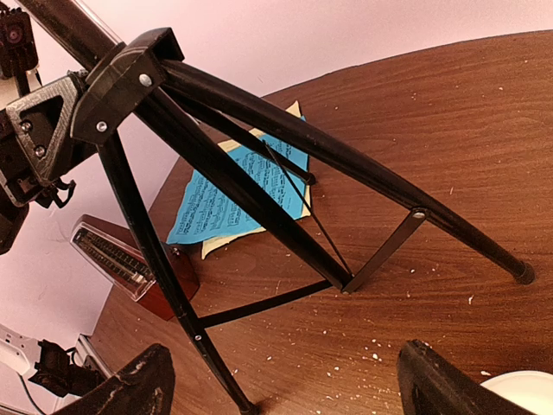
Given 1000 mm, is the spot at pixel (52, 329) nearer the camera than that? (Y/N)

Y

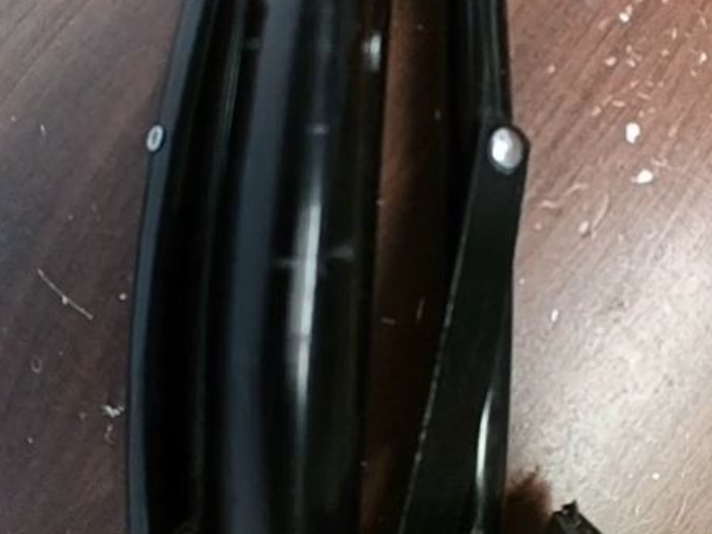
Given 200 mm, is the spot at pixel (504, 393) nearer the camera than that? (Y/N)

Y

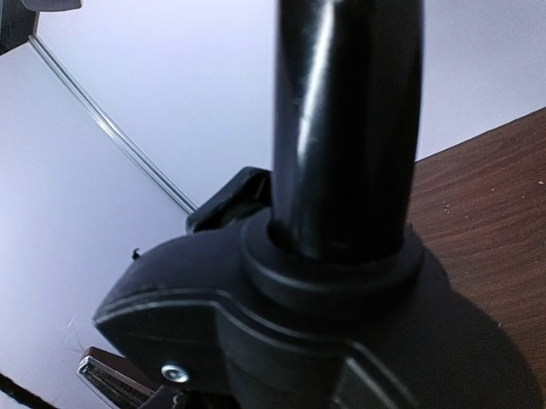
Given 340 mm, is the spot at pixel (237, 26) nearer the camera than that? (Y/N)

N

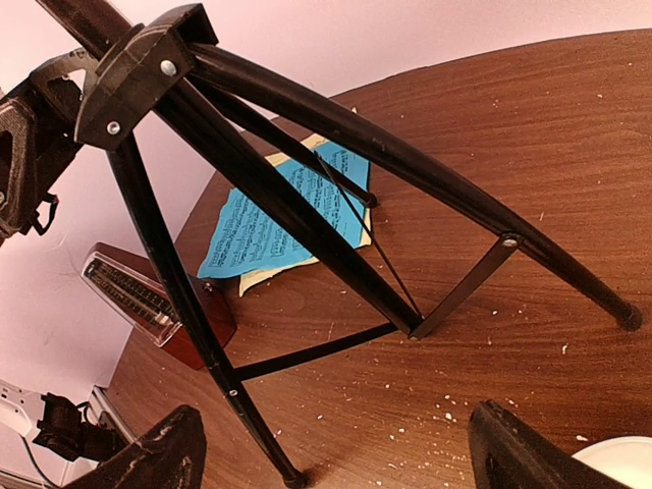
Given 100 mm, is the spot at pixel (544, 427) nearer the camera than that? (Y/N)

N

